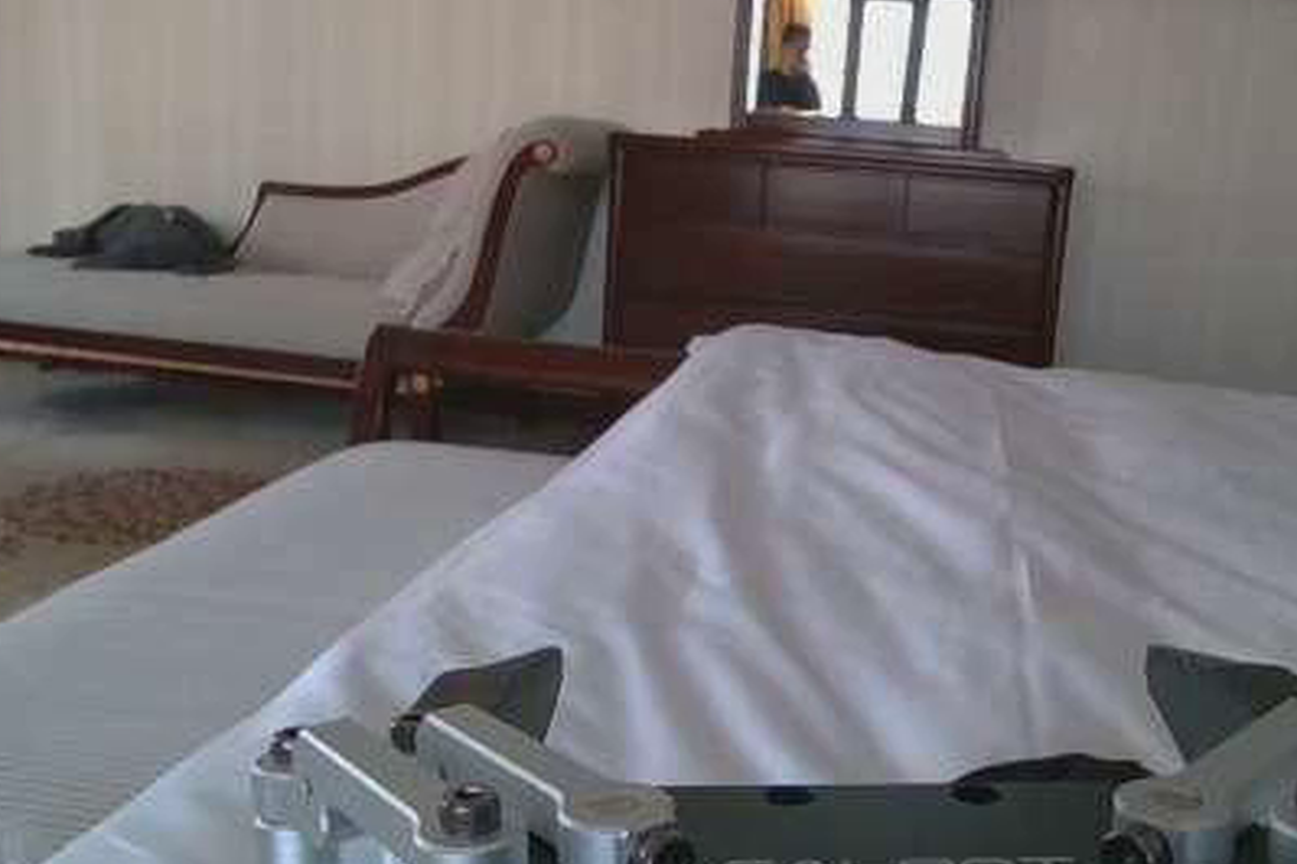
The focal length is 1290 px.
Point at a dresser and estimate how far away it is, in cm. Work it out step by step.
Position in the image: (734, 229)
Edge pixels: (610, 235), (1059, 254)
Apparent span = √((1059 − 610)² + (254 − 235)²) = 449 px
Real span ≈ 114.0 cm
Depth = focal length × real span / apparent span = 1290 × 114.0 / 449 = 327.5 cm
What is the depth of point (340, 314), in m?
3.240
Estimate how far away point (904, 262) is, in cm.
322.4
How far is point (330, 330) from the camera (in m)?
3.217
